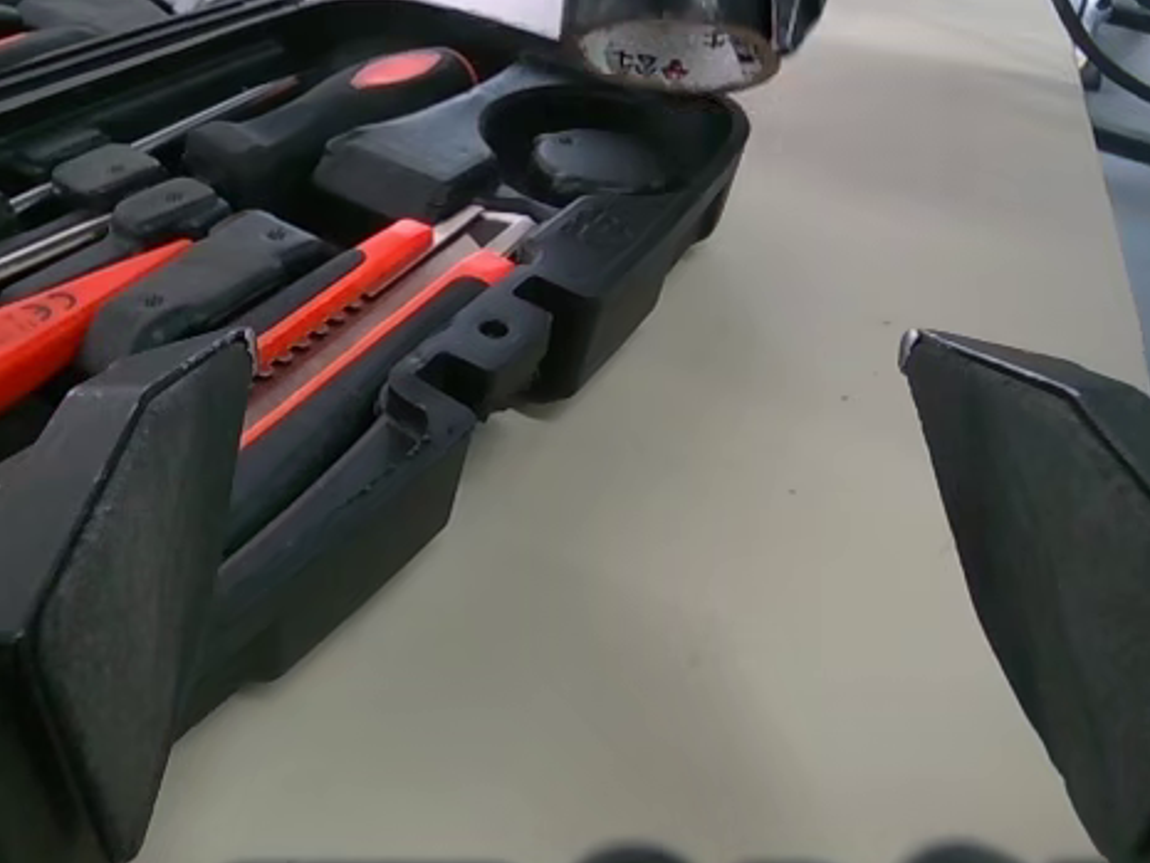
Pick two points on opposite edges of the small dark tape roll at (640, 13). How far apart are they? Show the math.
True span ≈ 4.1 cm
Edge pixels: (562, 13), (753, 13)
Span in pixels = 753 - 562 = 191 px
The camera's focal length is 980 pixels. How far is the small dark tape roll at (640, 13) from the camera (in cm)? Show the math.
Distance from the camera = focal length × true span / span in pixels = 980 × 4.1 / 191 = 21.0 cm
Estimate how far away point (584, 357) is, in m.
0.172
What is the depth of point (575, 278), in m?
0.170
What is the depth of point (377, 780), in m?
0.119
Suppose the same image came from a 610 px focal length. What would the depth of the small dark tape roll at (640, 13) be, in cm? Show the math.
Distance from the camera = focal length × true span / span in pixels = 610 × 4.1 / 191 = 13.1 cm
